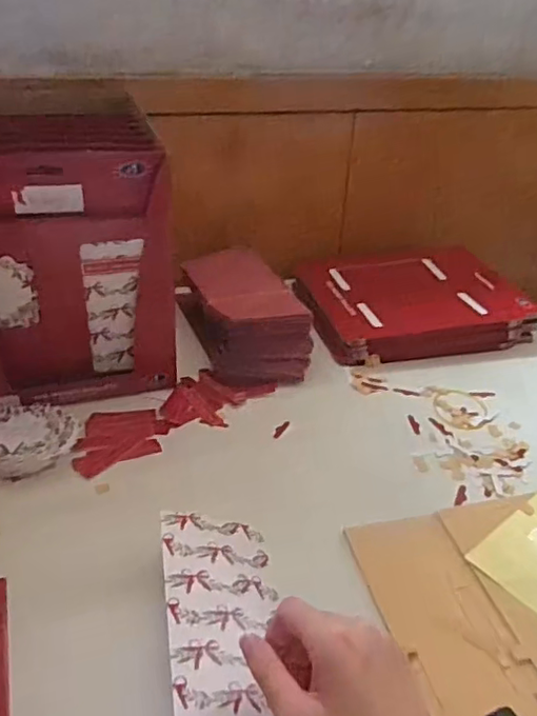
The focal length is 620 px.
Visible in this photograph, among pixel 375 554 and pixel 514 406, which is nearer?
pixel 375 554

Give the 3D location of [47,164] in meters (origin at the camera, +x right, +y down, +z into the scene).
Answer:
(-0.179, -0.157, 0.505)

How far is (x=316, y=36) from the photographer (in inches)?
29.67

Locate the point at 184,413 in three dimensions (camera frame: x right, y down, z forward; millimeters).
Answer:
(-82, 54, 610)

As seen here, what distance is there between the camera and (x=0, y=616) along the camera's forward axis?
420mm

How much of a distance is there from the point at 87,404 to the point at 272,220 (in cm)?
38.3

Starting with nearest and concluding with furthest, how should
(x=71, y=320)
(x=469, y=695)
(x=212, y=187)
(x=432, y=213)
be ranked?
(x=469, y=695) → (x=71, y=320) → (x=212, y=187) → (x=432, y=213)

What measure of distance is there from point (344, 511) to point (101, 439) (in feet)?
0.75

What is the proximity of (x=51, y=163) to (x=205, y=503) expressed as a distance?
1.009 ft

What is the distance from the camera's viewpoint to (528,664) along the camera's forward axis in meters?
0.41

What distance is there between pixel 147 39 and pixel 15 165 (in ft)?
0.98

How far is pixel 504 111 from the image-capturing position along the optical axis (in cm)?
92.2

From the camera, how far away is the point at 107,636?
41.6cm

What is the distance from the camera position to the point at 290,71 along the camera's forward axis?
76.7 centimetres

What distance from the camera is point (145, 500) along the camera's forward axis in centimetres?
51.5

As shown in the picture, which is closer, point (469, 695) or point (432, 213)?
point (469, 695)

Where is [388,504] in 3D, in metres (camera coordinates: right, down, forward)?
(0.103, 0.127, 0.538)

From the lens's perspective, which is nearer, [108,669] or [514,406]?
[108,669]

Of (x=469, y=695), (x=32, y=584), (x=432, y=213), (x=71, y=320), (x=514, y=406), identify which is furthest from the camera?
(x=432, y=213)

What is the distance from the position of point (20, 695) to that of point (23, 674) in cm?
1.4

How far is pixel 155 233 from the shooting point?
1.791ft

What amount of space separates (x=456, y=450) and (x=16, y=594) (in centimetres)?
39.5

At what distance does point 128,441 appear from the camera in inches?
22.31
